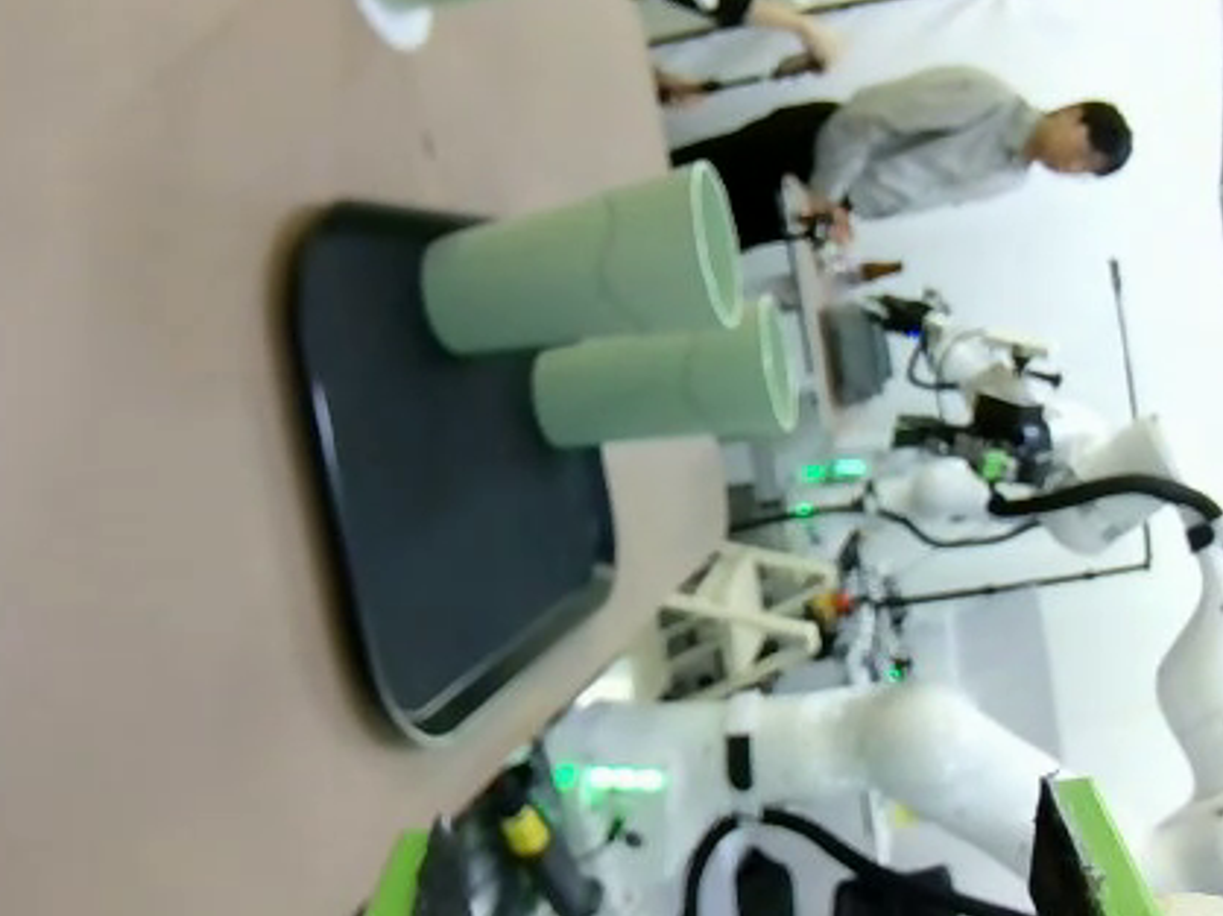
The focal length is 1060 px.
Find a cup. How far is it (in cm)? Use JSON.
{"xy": [639, 258], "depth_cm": 52.1}
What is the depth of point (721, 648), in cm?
218.0
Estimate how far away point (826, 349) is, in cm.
244.3
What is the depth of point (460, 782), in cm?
55.3
